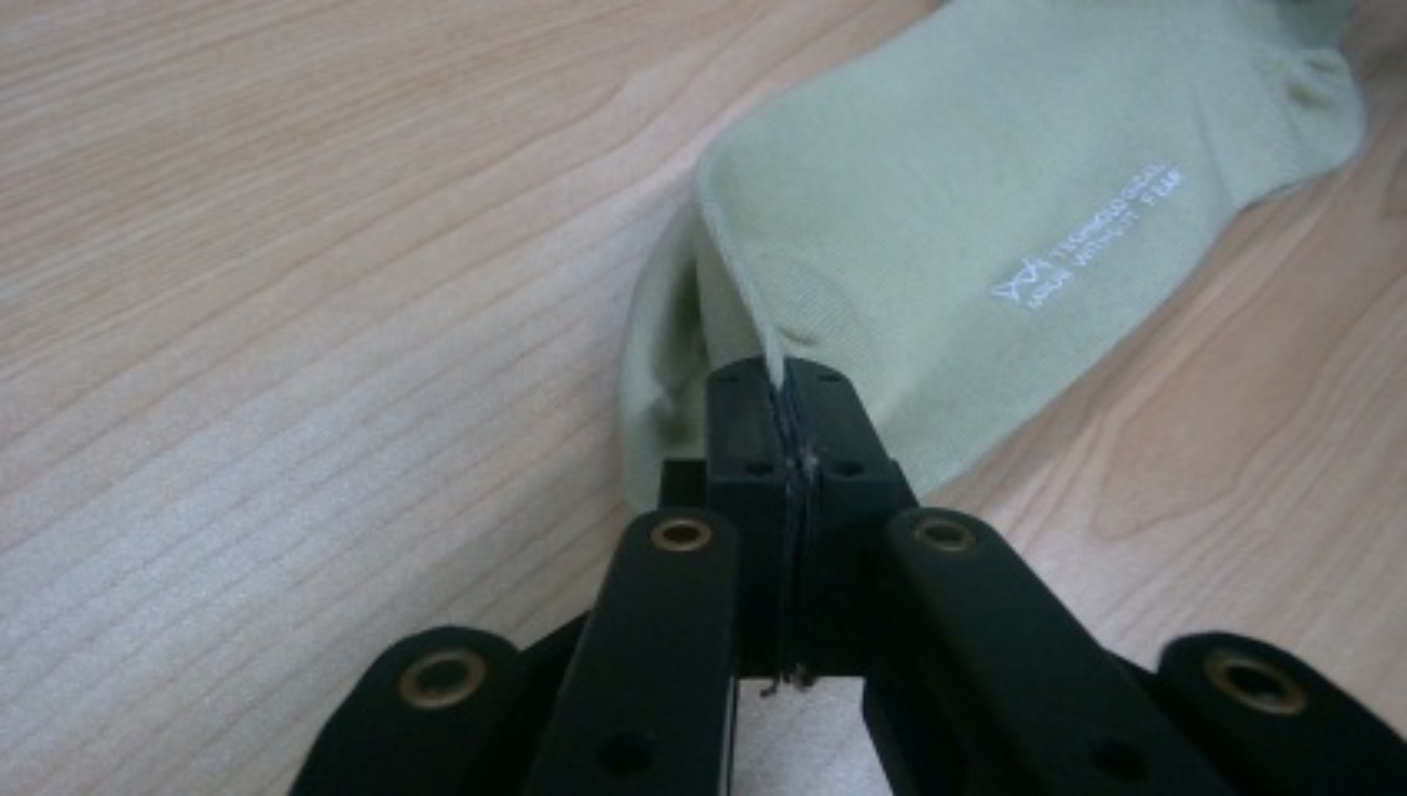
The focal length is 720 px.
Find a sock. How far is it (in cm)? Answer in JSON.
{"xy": [963, 207], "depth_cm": 13.7}
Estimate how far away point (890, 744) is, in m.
0.074
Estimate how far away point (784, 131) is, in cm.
13.3
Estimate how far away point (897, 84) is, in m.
0.148
